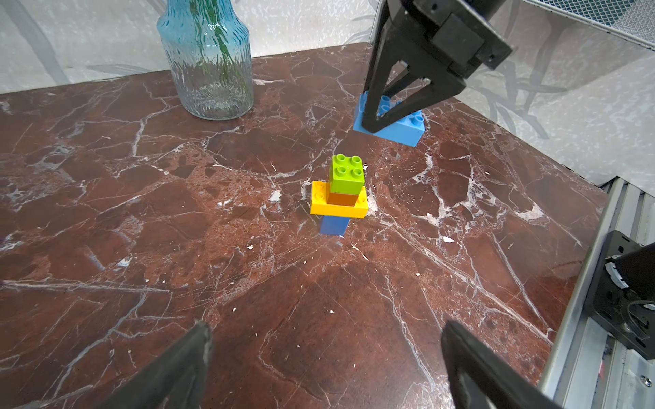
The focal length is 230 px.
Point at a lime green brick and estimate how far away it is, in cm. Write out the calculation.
Location: (346, 173)
Opposite edges: (345, 193), (348, 156)
Apparent span = sqrt((348 - 345)**2 + (193 - 156)**2) = 37 px
Real span ~ 3.7 cm
Depth = focal length * real span / apparent span = 230 * 3.7 / 37 = 23.0 cm
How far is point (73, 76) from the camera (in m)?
0.408
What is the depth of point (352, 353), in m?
0.222
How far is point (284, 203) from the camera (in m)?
0.313
